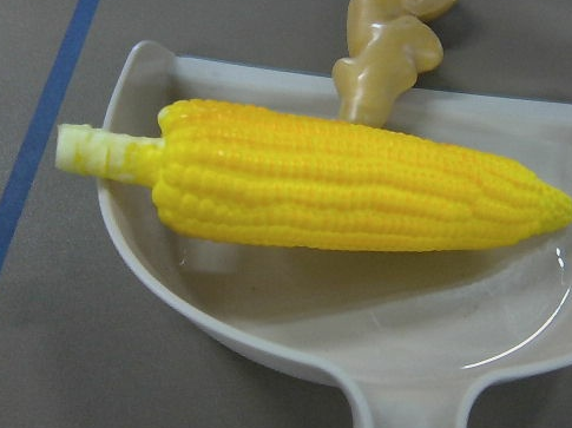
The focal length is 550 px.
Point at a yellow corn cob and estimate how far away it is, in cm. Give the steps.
Pixel: (248, 175)
Edge pixels: (310, 246), (324, 119)
Size in pixels = √((324 - 310)² + (246 - 119)²) = 128 px
Actual size ≈ 4.6 cm
Distance = focal length · actual size / size in pixels = 550 · 4.6 / 128 = 19.8 cm
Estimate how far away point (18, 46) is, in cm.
27.0
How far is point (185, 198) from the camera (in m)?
0.176
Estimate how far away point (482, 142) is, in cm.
27.8
